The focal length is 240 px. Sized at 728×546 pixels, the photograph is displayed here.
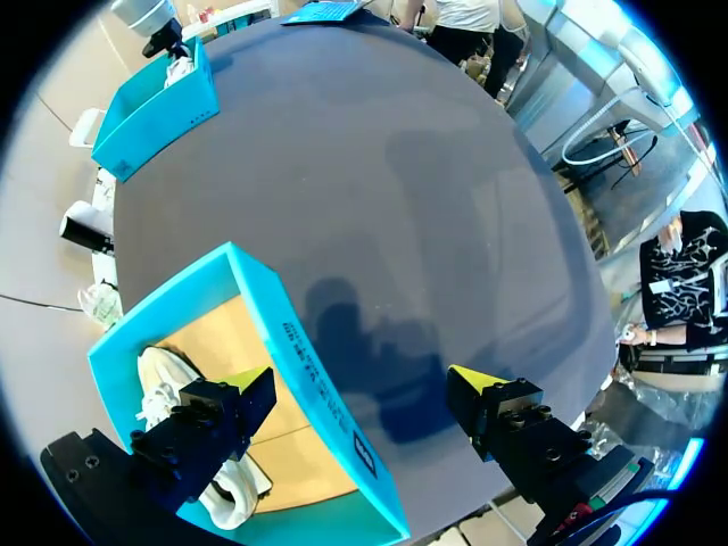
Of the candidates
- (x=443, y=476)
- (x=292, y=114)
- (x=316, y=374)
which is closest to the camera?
(x=316, y=374)

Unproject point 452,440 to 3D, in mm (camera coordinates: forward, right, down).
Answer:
(301, 144, 259)

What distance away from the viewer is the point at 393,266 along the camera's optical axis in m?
0.338

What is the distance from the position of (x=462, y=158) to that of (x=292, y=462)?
1.936ft

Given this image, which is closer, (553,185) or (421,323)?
(421,323)

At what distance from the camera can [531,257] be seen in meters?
0.362

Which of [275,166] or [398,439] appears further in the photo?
[275,166]

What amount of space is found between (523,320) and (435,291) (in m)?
0.180

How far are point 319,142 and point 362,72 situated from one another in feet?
0.870

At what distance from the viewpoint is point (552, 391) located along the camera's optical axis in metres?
0.325

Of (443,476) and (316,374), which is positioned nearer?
(316,374)

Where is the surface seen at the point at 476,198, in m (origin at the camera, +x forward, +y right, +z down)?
(0.370, 0.198, -0.139)

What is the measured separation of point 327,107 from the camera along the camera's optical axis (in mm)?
381

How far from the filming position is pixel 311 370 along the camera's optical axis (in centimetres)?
23.5

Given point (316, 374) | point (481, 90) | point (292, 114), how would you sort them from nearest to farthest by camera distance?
1. point (316, 374)
2. point (292, 114)
3. point (481, 90)

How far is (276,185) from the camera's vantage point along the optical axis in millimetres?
345

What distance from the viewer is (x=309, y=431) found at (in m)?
0.286

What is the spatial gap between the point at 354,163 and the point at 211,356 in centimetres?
37.5

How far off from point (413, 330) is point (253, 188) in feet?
1.085

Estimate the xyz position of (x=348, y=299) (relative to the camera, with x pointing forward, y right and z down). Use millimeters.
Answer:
(325, -18, 29)

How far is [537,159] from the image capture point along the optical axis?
0.409 m

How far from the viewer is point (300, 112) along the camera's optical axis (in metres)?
0.375

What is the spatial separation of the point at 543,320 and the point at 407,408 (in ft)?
0.954
